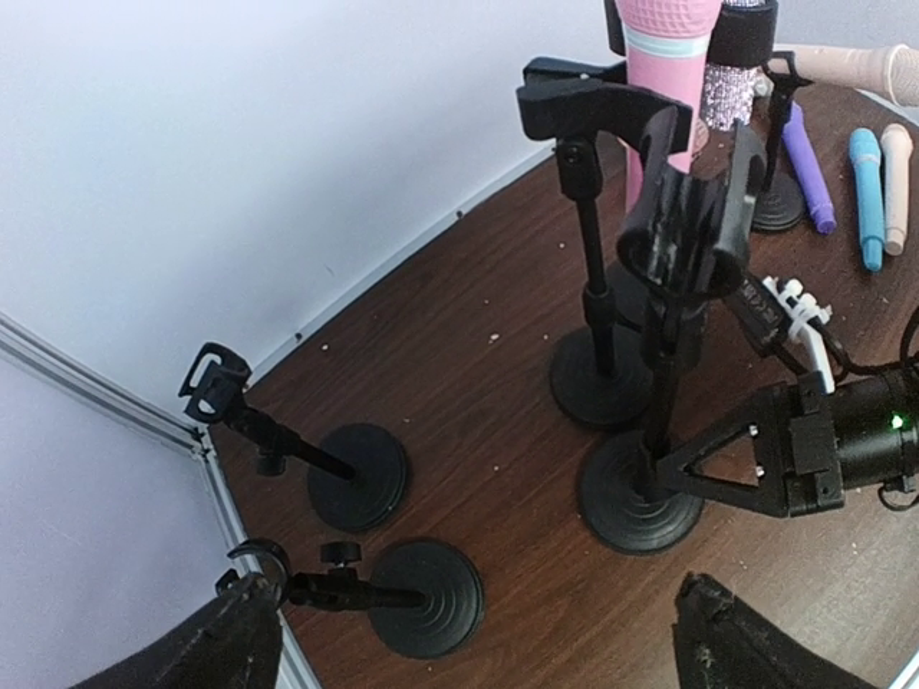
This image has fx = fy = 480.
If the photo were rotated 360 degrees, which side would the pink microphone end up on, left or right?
right
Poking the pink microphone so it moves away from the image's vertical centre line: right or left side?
left
